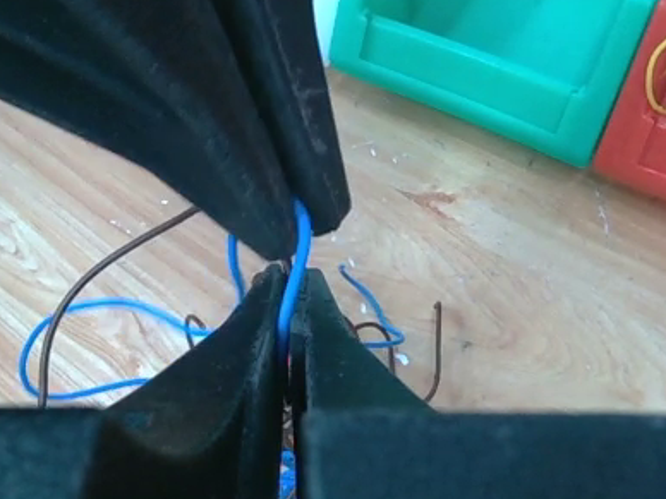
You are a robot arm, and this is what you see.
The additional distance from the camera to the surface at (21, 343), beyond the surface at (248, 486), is 25.9 centimetres.
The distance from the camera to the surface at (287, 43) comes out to 9.9 centimetres.
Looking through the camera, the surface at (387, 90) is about 34.9 centimetres away.
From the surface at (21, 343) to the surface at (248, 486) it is 29.1 centimetres.
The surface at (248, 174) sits 10.9 centimetres from the camera.
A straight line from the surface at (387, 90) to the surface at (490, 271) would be 10.4 centimetres long.
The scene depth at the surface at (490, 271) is 30.4 centimetres.
